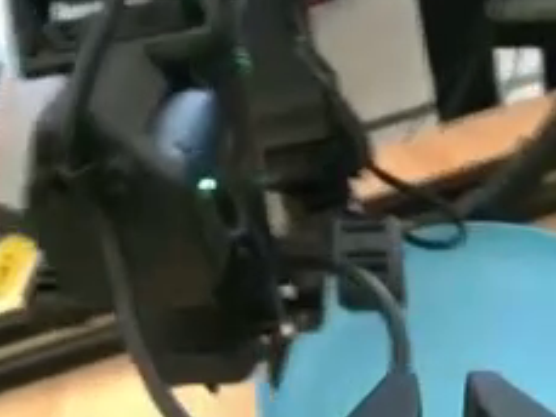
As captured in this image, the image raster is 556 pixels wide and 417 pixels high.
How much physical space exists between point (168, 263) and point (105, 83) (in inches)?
2.35

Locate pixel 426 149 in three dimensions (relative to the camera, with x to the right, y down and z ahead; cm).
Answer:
(13.3, -5.2, 69.9)

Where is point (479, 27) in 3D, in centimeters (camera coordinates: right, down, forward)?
(20.0, -17.8, 77.7)

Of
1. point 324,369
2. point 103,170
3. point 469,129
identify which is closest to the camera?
point 103,170

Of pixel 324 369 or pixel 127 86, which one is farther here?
pixel 324 369

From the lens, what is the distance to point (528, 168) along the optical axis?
1.895ft

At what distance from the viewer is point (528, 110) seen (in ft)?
2.325

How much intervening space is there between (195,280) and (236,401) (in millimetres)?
284

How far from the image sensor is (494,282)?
532 millimetres

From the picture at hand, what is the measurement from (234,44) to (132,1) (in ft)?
0.127

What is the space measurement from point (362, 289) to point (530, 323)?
0.192 metres

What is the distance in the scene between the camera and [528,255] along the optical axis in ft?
1.731

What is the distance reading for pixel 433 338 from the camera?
20.45 inches

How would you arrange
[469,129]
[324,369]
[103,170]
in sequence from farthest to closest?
[469,129] > [324,369] > [103,170]

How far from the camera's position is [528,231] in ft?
1.747

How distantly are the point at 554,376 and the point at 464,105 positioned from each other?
1.264ft

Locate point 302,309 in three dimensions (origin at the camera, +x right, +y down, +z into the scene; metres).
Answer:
(0.012, 0.048, 0.370)

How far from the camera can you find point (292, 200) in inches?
22.64

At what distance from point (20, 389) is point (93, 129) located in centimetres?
40.6

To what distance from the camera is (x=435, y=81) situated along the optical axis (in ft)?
2.754

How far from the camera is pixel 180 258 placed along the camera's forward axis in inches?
10.24

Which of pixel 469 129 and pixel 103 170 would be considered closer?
pixel 103 170
